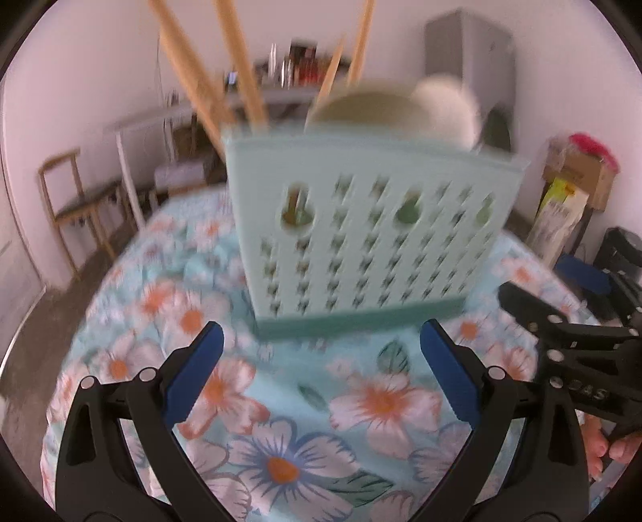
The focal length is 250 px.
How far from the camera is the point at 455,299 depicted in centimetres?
17.5

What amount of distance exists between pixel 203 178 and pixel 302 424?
1.28 metres

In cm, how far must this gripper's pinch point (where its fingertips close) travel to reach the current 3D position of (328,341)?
4.1

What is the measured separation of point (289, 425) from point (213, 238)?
19.7 centimetres

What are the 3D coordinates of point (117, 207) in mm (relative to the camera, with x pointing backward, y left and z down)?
(-1360, 1548, -358)

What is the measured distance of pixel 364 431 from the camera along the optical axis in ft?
0.38

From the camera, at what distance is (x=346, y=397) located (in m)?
0.13

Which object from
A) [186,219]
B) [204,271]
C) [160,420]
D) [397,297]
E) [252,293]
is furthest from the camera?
[186,219]

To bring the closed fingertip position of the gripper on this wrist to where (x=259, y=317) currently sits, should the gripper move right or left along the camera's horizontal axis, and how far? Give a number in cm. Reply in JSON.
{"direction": "left", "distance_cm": 4.1}

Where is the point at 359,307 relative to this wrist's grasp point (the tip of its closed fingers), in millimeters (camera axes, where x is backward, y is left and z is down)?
(-29, -25, 0)

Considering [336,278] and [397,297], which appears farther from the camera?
[397,297]

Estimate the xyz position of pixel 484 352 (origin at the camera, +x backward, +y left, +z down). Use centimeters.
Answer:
(-14.9, -12.4, 7.4)

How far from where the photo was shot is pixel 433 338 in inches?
3.66

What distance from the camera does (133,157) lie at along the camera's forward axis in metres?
1.45

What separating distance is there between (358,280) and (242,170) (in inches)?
3.51

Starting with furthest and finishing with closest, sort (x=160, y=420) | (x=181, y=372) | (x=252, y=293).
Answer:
(x=252, y=293)
(x=181, y=372)
(x=160, y=420)

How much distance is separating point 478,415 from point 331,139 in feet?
0.36

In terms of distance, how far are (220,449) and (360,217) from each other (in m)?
0.15

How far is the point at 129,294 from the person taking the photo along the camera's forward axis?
0.18 m

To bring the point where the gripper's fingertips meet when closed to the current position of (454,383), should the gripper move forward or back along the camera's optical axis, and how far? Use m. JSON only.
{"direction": "back", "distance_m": 0.059}

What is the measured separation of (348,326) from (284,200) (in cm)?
10.2

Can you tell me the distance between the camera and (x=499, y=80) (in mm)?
1212

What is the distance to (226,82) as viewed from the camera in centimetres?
103.8

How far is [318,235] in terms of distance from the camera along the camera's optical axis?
0.12 m

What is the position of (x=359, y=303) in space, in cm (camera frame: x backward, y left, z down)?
(-15.7, -2.4, 3.1)

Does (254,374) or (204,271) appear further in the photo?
(204,271)

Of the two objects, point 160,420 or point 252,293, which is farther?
point 252,293
